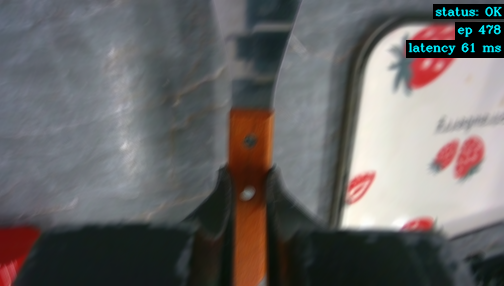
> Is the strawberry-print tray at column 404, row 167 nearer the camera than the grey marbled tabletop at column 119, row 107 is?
No
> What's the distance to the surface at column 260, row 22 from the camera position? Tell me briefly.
Close to 12.2 cm.
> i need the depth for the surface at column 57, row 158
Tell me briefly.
Roughly 16.6 cm.
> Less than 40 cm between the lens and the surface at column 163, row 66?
Yes
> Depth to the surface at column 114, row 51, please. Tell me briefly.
That's 15.5 cm.
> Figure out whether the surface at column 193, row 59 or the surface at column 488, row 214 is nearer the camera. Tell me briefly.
The surface at column 193, row 59 is in front.
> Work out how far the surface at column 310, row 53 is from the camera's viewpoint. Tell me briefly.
It's roughly 19.6 cm from the lens.
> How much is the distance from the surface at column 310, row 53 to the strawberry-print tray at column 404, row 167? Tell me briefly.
~17.0 cm
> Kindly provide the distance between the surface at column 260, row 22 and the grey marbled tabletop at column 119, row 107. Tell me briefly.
My estimate is 10.7 cm.
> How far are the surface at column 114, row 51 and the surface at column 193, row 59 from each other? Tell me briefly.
Approximately 4.8 cm.
